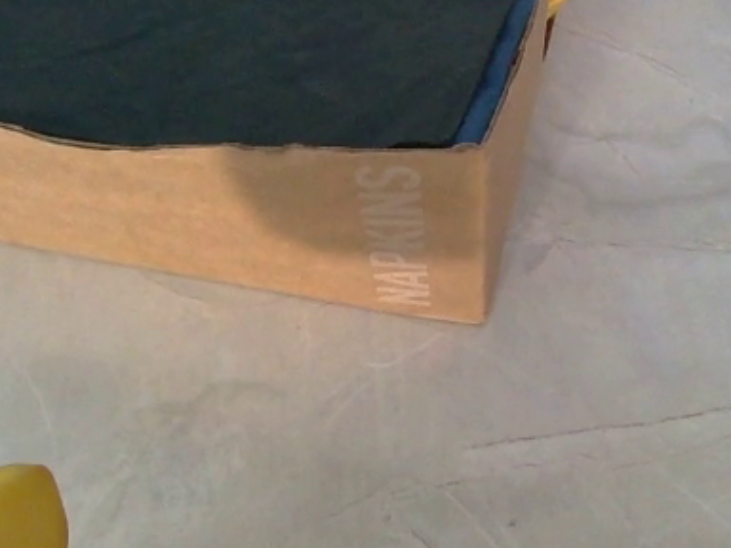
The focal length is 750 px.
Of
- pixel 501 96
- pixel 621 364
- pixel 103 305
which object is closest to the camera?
pixel 501 96

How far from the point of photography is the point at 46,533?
0.097 metres

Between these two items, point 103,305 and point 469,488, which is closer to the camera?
point 469,488

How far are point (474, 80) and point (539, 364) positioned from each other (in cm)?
6.5

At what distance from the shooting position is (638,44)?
230 millimetres

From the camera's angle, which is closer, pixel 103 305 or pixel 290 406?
pixel 290 406

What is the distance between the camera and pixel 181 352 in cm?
17.7

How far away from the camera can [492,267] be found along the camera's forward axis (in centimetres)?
16.0

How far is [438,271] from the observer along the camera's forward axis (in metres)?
0.154

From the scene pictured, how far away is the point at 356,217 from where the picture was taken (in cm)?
14.2

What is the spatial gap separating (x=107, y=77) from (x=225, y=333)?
64 mm

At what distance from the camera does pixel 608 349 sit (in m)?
0.167

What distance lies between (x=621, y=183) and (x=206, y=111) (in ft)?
0.359

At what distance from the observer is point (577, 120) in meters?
0.212

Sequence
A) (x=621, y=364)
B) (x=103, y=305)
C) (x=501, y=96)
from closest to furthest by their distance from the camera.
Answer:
1. (x=501, y=96)
2. (x=621, y=364)
3. (x=103, y=305)

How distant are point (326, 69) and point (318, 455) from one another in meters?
0.083

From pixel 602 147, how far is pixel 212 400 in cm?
12.4

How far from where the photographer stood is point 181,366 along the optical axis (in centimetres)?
17.5

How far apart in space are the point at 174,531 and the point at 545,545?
0.238 feet

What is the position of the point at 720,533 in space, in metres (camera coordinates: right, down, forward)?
(0.068, 0.050, 0.141)

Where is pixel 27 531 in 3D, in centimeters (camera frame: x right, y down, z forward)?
(-3.9, 3.0, 9.2)

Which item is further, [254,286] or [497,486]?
[254,286]

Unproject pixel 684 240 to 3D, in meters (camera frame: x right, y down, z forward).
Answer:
(0.081, -0.008, 0.183)
